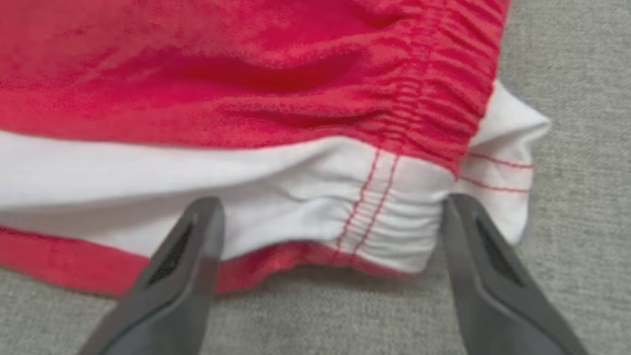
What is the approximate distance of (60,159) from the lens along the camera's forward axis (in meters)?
0.118

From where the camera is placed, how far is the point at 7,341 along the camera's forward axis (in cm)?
11.5

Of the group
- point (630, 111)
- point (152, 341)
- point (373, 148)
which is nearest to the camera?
point (152, 341)

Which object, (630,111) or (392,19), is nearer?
(392,19)

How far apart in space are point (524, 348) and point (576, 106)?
0.249 ft

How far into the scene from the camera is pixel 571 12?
0.148m

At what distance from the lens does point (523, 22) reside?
14.6 centimetres

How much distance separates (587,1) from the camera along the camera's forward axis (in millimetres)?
150

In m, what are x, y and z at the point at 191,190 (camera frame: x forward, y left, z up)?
(0.108, 0.024, -0.002)

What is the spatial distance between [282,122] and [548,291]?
0.061 metres

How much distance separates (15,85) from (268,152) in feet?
0.222

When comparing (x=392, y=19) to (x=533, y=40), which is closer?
(x=392, y=19)

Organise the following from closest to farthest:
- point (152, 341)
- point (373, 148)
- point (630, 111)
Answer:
point (152, 341)
point (373, 148)
point (630, 111)

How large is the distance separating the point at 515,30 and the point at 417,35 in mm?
55

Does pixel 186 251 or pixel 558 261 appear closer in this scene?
pixel 186 251

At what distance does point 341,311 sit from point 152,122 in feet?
0.180

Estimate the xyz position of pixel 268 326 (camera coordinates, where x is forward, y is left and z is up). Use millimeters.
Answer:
(109, 9, -29)

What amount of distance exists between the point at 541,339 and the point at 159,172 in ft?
0.244

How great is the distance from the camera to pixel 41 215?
12.1 cm

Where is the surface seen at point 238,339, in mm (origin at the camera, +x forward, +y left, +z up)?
(109, 15, -31)

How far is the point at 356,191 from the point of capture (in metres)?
0.104

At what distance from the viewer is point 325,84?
0.108 metres

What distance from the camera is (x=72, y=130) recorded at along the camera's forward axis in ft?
0.392
